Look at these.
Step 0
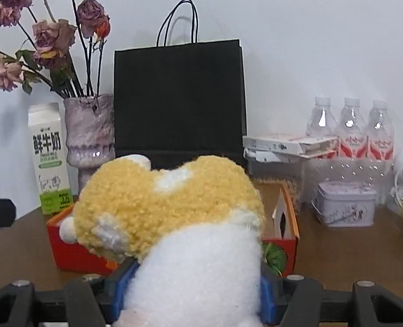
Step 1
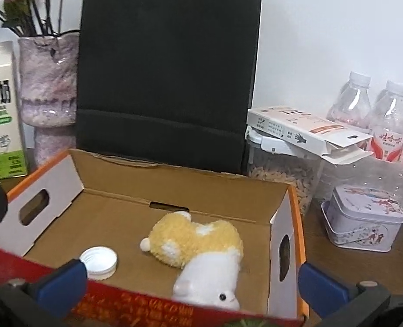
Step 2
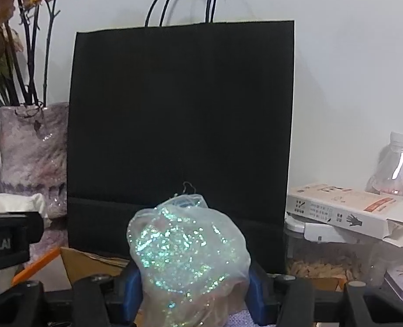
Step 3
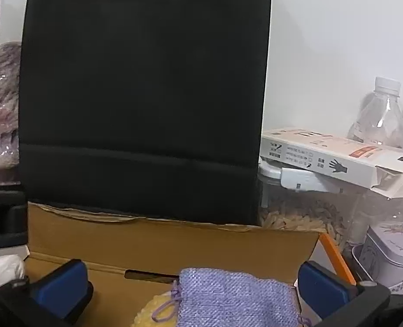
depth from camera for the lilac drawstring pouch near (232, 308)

7.4 in

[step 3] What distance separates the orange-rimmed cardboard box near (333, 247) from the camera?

10.2 in

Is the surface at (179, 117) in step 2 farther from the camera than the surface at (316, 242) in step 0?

no

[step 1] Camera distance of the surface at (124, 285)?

12.6 in

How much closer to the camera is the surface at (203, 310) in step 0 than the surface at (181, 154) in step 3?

8.0 in

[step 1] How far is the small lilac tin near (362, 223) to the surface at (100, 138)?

15.4 in

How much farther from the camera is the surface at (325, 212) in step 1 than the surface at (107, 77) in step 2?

4.9 in

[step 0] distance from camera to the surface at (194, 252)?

4.3 in

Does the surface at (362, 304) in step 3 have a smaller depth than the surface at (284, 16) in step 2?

yes

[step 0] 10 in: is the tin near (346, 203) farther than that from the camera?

yes

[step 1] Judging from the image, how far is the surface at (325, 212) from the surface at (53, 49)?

18.5 in

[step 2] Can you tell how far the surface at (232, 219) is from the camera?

12.8 in

